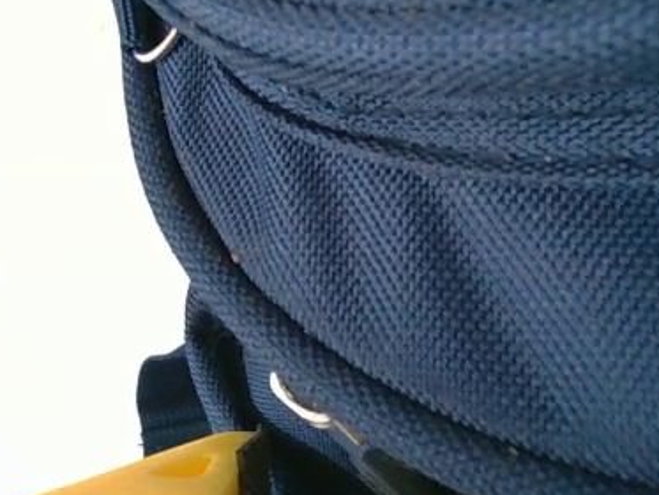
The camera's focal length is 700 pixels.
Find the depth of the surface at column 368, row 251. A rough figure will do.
6 cm.
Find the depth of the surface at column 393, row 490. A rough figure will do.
7 cm.
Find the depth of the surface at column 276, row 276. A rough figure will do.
7 cm.
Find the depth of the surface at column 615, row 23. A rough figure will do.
4 cm.
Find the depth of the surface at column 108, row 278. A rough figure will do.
31 cm.
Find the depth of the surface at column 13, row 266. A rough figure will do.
36 cm.
